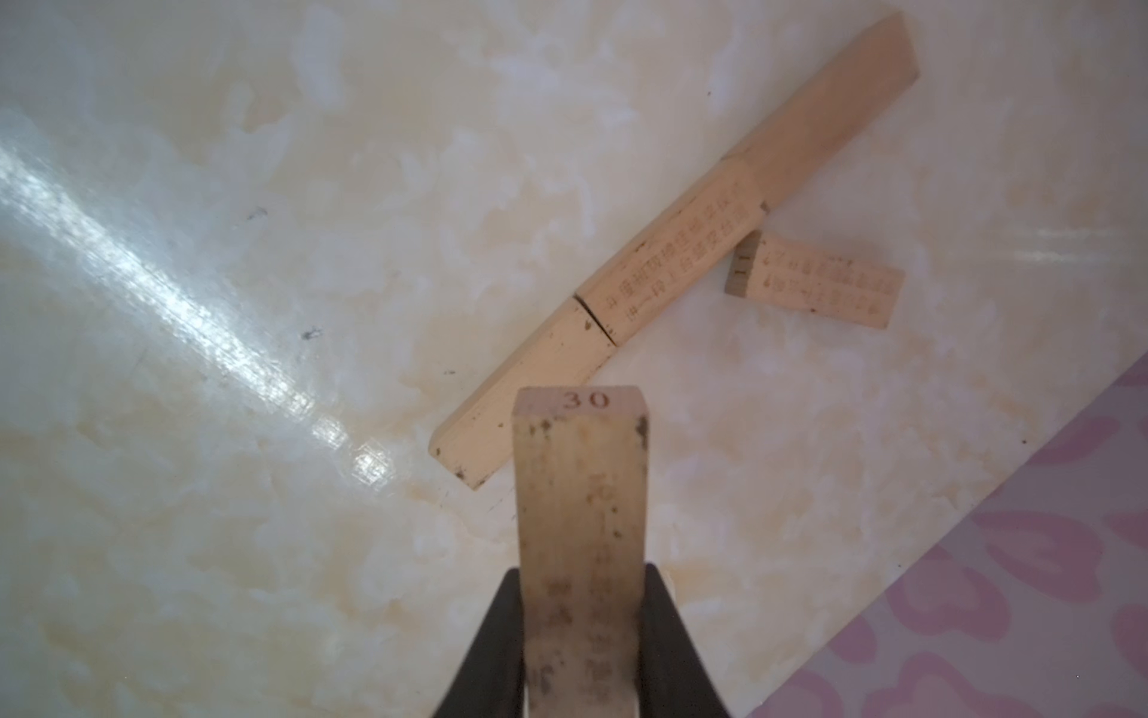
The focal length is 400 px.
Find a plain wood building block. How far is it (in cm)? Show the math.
Pixel: (568, 347)
Edges: (447, 468), (595, 322)
Size in the image = √((595 - 447)² + (468 - 322)²) = 208 px
True size ≈ 7.5 cm
Distance from the camera = focal length × true size / size in the image = 400 × 7.5 / 208 = 14.4 cm
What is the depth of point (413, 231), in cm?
14.1
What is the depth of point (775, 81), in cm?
15.5
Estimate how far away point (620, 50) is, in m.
0.140
